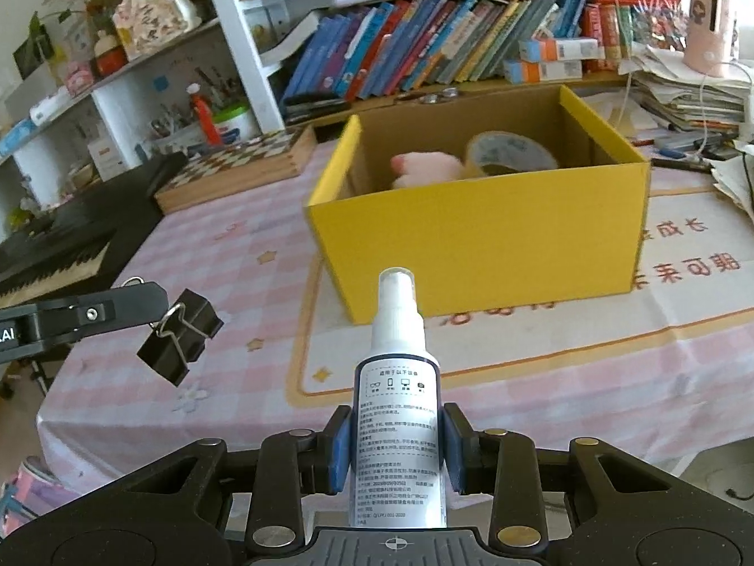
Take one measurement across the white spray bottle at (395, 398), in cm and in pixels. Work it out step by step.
Real span ≈ 2.8 cm
Endpoints: (353, 398), (441, 398)
Apparent span = 441 - 353 = 88 px
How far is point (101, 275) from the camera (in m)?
0.558
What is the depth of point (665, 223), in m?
0.360
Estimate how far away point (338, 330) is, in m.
0.352
